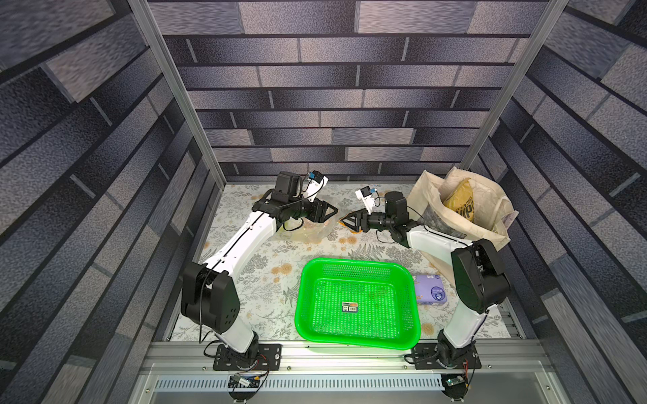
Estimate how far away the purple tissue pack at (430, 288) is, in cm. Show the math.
Edges: (430, 274), (430, 303)
Actual size ≈ 9.6 cm
Size in pixels = 303 - 274 = 29 px
Focal length ≈ 240 px
Depth = focal length · actual size / size in pixels = 240 · 9.6 / 29 = 79.4 cm
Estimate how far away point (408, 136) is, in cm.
107.8
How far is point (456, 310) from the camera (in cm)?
59.4
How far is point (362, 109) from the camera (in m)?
0.984
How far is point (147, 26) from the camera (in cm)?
72.9
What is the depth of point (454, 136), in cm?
108.0
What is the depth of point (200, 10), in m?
0.723
